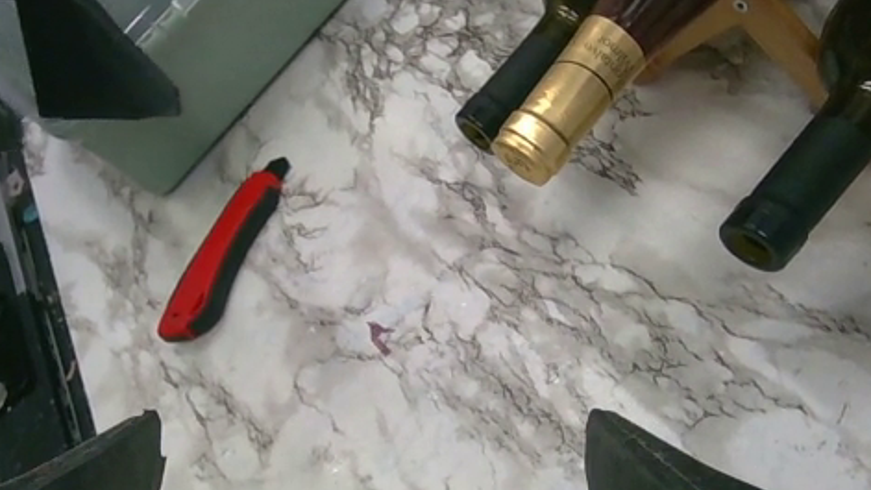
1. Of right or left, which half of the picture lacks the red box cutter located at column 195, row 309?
Right.
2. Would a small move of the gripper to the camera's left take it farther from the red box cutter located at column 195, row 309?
No.
